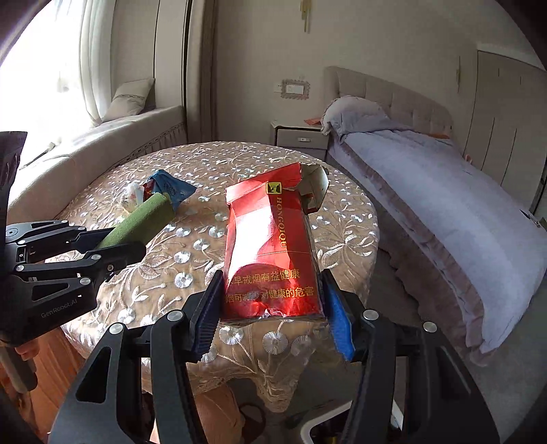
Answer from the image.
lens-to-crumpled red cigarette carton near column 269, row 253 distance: 4 in.
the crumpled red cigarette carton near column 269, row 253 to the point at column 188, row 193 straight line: 12 in.
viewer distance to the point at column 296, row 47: 56 in.
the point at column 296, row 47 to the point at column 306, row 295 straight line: 85 in.
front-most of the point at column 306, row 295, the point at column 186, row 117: The point at column 306, row 295.
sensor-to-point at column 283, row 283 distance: 4 in.
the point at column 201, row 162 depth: 22 in.
